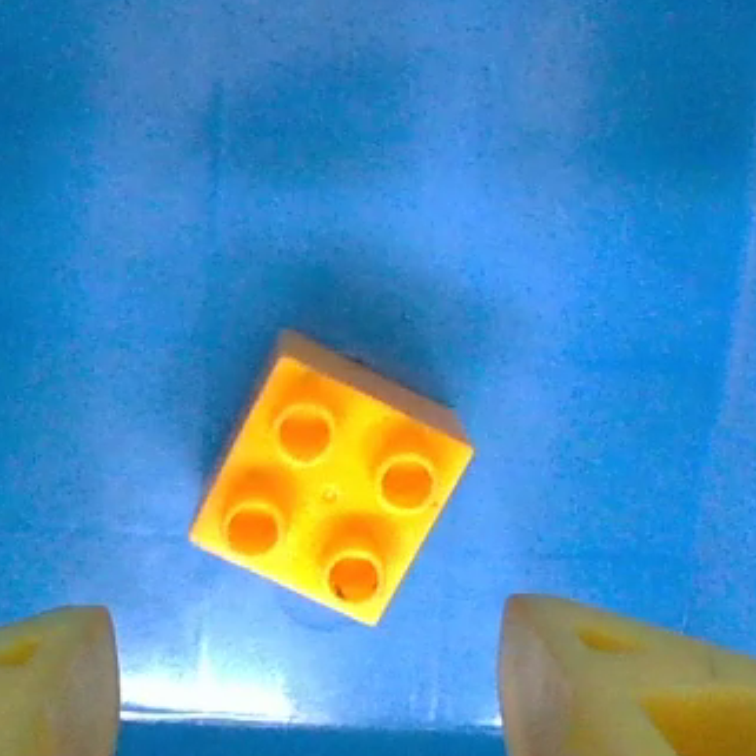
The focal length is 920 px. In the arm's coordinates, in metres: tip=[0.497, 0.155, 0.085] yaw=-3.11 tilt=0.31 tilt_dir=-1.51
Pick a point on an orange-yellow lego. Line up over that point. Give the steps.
Orange-yellow lego: pixel (335, 479)
Where the gripper would land: (310, 505)
Offset right in the picture ≈ 0.003 m
Offset up in the picture ≈ 0.004 m
Picture right, in the arm's axes = (cos(yaw), sin(yaw)) = (cos(-3.11), sin(-3.11)) = (-1.000, -0.032)
Picture up, in the arm's axes = (-sin(yaw), cos(yaw)) = (0.032, -1.000)
Move = offset right × picture right + offset up × picture up = 0.003 × (-1.000, -0.032) + 0.004 × (0.032, -1.000) = (-0.003, -0.004) m
Goal = tip + move = (0.497, 0.155) + (-0.003, -0.004) = (0.494, 0.151) m
Length of the move = √((-0.003)² + (-0.004)²) = 0.005 m
Lined up already (within 0.02 m)? 0.005 < 0.02, so yes
